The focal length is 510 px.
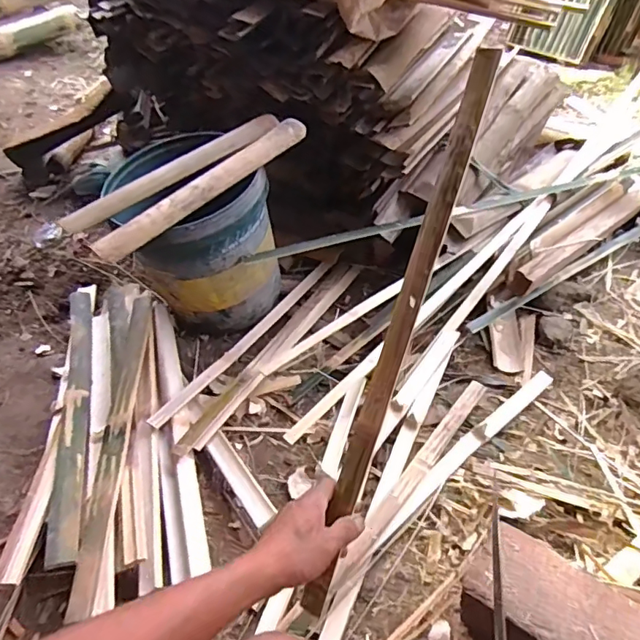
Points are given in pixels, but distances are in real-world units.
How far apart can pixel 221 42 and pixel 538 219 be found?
84.1 cm

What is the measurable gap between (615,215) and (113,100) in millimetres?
1398

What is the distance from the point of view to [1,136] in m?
1.815

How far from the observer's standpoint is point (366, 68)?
1092mm

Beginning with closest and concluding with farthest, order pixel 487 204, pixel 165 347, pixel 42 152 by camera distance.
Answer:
pixel 165 347
pixel 487 204
pixel 42 152

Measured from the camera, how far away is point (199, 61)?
1236 mm

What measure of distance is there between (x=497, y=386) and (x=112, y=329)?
0.781 meters

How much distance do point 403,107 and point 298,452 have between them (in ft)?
2.482

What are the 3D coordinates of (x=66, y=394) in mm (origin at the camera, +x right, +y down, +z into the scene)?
(-462, 137, 928)

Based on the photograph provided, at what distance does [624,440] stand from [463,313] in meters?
0.371

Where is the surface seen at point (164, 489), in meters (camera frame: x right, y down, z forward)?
(-0.253, 0.276, 0.825)

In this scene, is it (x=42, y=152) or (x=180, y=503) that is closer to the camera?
(x=180, y=503)

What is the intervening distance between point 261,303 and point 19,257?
0.681m

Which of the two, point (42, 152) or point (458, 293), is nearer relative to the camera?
point (458, 293)

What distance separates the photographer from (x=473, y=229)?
3.626 feet

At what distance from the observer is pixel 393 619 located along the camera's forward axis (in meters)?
0.726

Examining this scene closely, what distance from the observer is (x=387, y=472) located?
863mm

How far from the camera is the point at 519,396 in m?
0.969

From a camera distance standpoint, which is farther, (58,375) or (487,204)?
(487,204)

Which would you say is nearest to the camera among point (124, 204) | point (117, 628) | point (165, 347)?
point (117, 628)

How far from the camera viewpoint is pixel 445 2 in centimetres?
110.4

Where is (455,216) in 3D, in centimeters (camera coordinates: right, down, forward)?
(29.9, -22.8, 111.9)

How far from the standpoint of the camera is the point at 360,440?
52.0 cm
